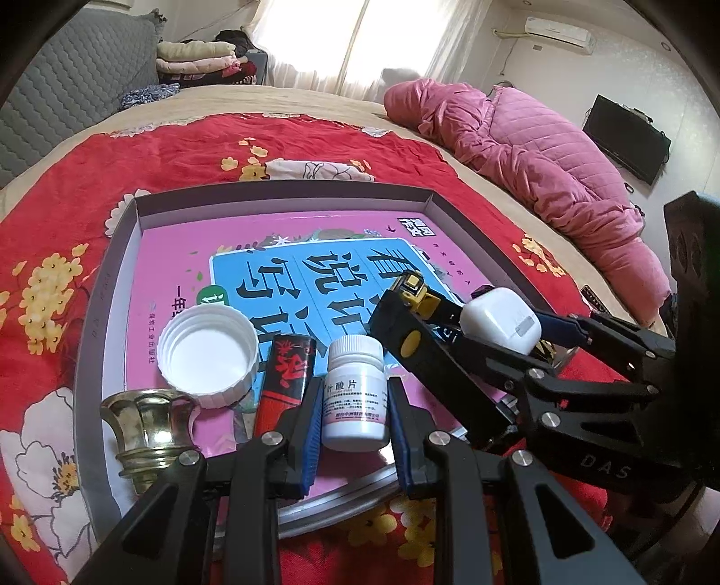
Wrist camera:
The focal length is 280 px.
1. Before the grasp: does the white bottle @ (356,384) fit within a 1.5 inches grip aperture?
Yes.
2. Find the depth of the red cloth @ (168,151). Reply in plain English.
It's 10.9 inches away.
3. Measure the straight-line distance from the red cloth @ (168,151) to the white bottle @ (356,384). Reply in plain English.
roughly 16.4 inches
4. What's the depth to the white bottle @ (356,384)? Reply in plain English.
4.1 inches or so.
